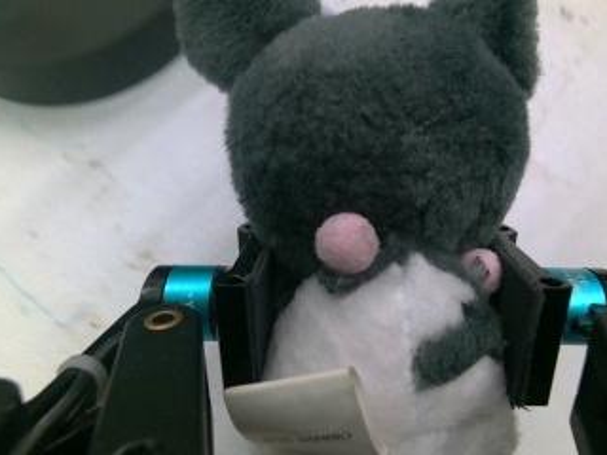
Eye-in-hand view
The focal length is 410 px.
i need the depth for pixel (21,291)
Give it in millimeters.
187 mm
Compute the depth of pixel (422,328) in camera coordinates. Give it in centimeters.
6.8 cm
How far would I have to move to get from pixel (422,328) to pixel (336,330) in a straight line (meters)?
0.015 m
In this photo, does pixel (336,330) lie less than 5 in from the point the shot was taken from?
Yes
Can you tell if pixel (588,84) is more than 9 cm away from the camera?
Yes
